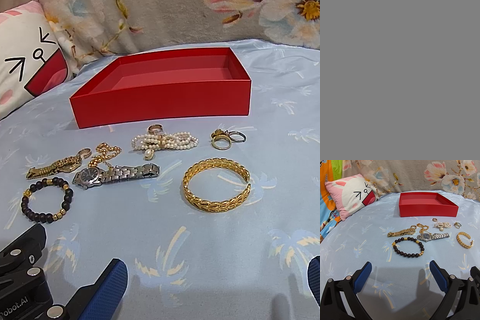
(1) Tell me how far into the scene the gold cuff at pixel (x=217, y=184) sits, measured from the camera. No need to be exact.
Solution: about 0.20 m
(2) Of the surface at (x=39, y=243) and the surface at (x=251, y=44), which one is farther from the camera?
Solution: the surface at (x=251, y=44)
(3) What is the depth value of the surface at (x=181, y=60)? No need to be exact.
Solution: about 0.48 m
